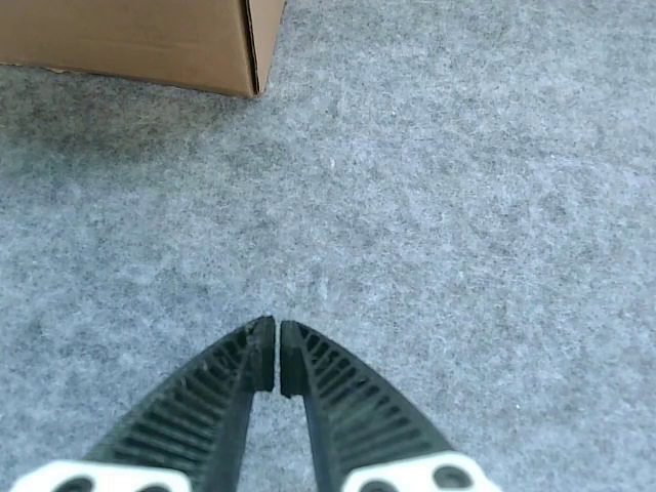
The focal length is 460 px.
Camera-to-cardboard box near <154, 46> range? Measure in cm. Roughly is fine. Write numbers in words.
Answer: Sixteen centimetres
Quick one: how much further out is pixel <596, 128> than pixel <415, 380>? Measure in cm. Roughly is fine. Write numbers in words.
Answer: Four centimetres
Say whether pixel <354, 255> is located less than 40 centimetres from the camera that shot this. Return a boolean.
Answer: True
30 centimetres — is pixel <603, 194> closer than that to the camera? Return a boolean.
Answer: True
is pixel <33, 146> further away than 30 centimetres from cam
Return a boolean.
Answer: False
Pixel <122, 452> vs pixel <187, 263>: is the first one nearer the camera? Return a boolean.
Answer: True
